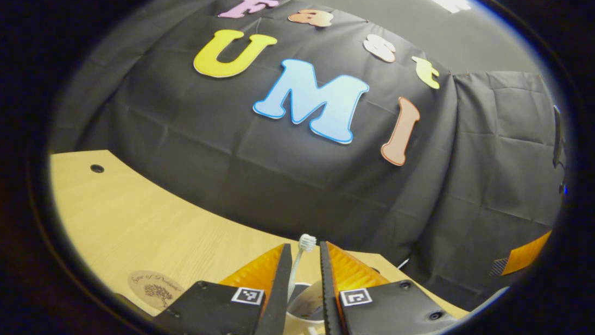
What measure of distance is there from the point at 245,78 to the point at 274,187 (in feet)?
1.704

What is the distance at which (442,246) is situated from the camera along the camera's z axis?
52.9 centimetres

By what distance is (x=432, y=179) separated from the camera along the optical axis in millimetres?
726

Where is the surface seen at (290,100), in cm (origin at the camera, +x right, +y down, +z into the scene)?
(-3.1, -30.9, 65.6)

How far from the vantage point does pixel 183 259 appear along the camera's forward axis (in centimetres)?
24.1

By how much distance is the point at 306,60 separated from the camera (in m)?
0.653

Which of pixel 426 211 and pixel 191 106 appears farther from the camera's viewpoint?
pixel 426 211

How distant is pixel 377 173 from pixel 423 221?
46.4 centimetres

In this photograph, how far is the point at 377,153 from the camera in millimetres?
706

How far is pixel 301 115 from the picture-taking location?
26.24 inches

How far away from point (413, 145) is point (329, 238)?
0.651m

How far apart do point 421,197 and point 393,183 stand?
0.737 ft

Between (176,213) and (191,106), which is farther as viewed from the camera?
(191,106)

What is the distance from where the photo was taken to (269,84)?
63.6 cm

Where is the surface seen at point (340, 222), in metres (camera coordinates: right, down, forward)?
(0.183, 0.270, 0.700)

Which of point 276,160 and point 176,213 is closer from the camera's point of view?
point 176,213

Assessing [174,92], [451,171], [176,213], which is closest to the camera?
[176,213]

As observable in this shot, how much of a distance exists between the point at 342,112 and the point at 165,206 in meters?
0.767

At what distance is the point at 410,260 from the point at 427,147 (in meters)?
0.719

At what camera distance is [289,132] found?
0.663 m

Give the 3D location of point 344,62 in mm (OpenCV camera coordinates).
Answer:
(221, -591, 687)

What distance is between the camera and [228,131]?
0.618 m

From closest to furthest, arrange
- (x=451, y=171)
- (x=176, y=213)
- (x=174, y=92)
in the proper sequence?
(x=176, y=213) < (x=174, y=92) < (x=451, y=171)
